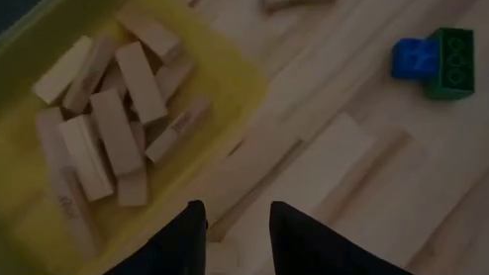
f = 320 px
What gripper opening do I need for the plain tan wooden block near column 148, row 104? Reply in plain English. The plain tan wooden block near column 148, row 104 has a width of 25mm.
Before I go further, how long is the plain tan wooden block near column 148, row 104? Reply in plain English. At its longest, the plain tan wooden block near column 148, row 104 measures roughly 74mm.
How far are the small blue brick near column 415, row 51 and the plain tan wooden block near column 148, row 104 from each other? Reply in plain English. The small blue brick near column 415, row 51 and the plain tan wooden block near column 148, row 104 are 253mm apart.
